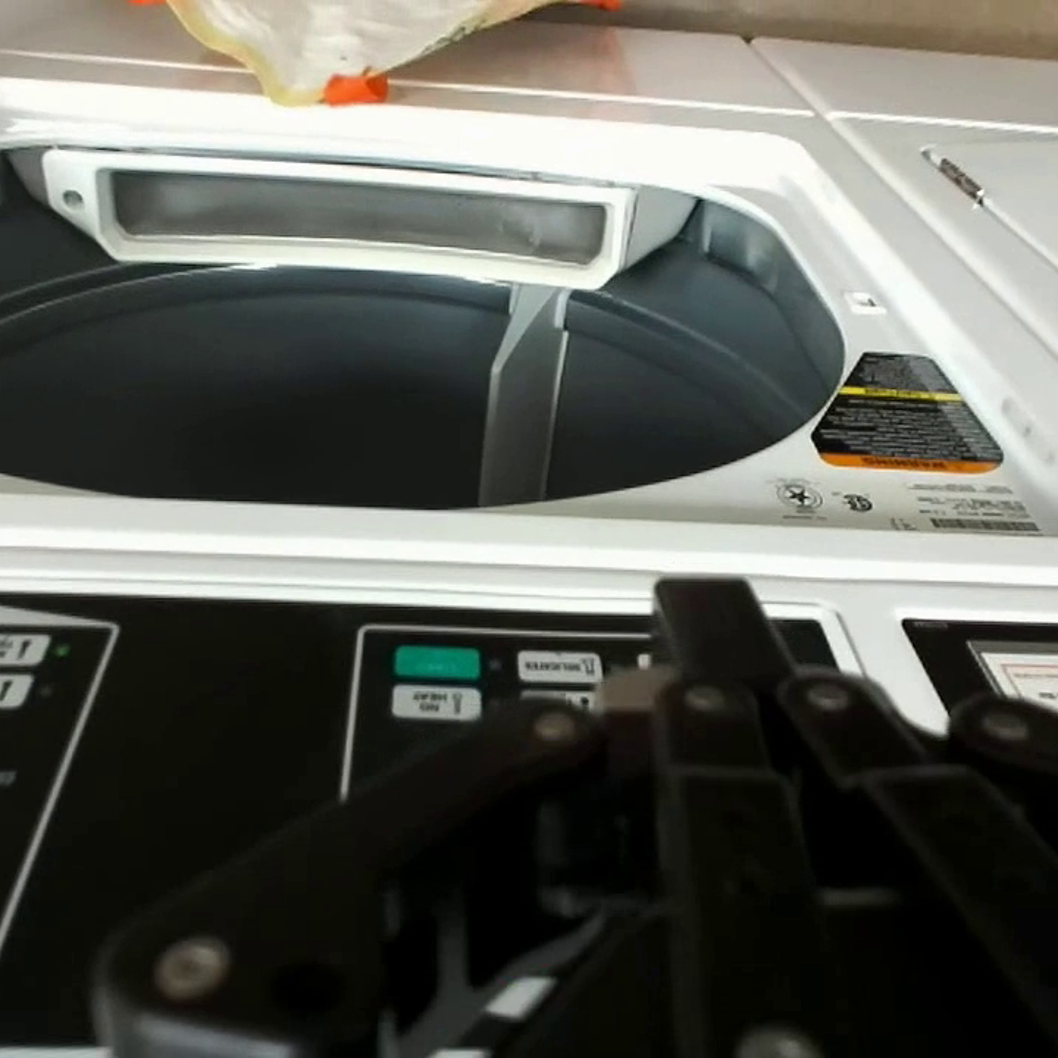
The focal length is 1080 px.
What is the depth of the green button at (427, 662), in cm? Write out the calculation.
True size ≈ 2.4 cm
Opposite edges: (394, 661), (480, 665)
Apparent size = sqrt((480 - 394)^2 + (665 - 661)^2) = 86 px
Distance from the camera = focal length * true size / apparent size = 1080 * 2.4 / 86 = 30.1 cm
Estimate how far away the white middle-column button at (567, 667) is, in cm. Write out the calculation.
True size ≈ 2.4 cm
Opposite edges: (517, 666), (601, 669)
Apparent size = sqrt((601 - 517)^2 + (669 - 666)^2) = 84 px
Distance from the camera = focal length * true size / apparent size = 1080 * 2.4 / 84 = 30.9 cm
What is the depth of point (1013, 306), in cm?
55.2
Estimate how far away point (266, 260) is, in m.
0.802
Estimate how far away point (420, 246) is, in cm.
80.5
